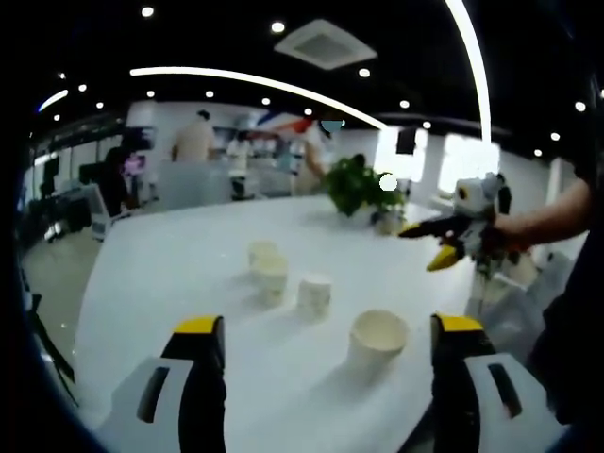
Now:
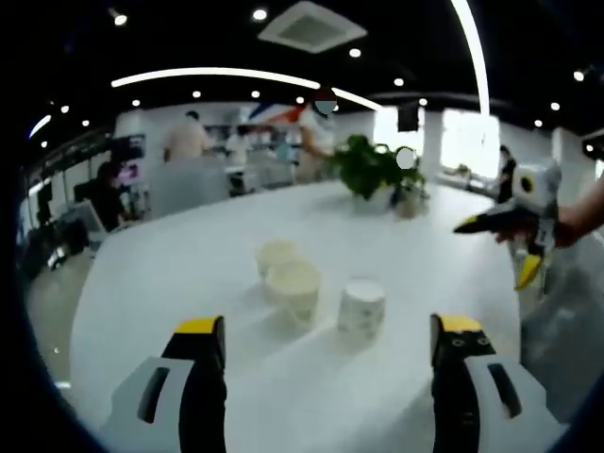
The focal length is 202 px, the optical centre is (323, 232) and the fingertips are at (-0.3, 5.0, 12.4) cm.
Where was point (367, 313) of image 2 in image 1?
[316, 294]
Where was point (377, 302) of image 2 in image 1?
[324, 287]
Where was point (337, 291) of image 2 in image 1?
[299, 279]
